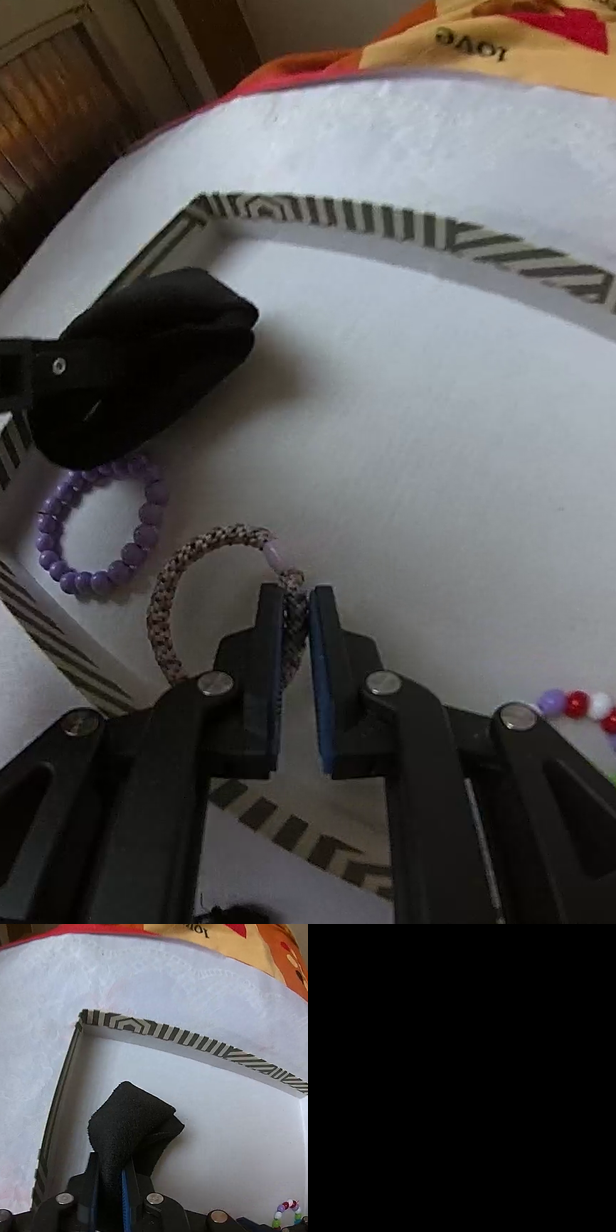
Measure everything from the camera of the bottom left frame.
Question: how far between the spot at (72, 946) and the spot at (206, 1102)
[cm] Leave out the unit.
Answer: 22.5

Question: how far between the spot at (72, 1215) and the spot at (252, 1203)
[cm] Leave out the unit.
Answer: 18.8

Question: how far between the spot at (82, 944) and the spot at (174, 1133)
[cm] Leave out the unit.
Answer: 22.4

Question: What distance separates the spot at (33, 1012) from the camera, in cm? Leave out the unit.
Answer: 17.7

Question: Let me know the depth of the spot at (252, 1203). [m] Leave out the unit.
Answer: 0.167

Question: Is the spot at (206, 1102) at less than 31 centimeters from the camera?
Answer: yes

